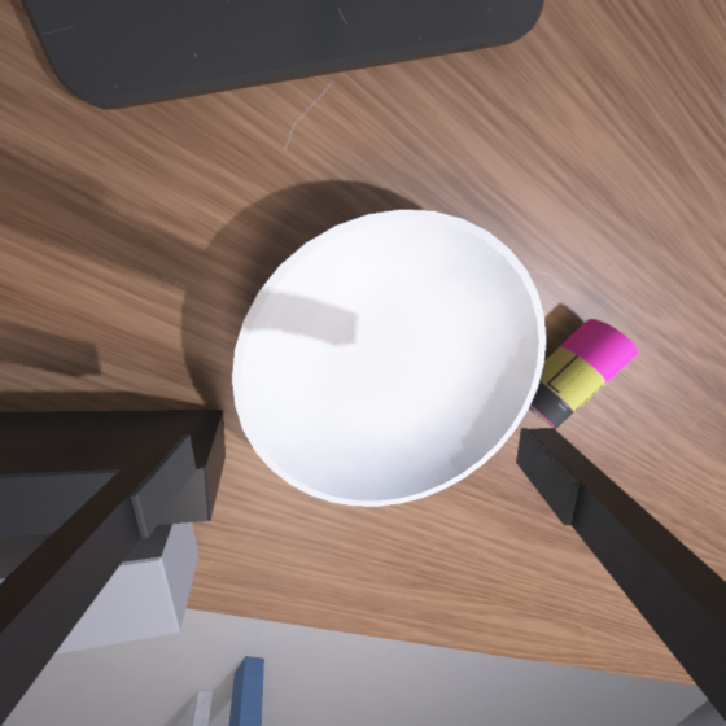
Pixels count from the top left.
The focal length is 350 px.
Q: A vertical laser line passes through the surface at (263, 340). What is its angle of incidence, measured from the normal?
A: 49 degrees.
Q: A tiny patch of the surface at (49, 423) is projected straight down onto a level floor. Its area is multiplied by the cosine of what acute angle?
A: 90 degrees.
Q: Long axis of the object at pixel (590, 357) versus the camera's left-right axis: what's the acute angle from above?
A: 47 degrees.
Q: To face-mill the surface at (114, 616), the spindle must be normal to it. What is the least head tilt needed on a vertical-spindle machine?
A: 0 degrees.
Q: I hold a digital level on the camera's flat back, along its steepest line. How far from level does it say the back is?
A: 26 degrees.
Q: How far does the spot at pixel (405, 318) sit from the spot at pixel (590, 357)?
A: 3.4 in.
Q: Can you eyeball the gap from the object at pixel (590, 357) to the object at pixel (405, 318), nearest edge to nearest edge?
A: 0.3 in.
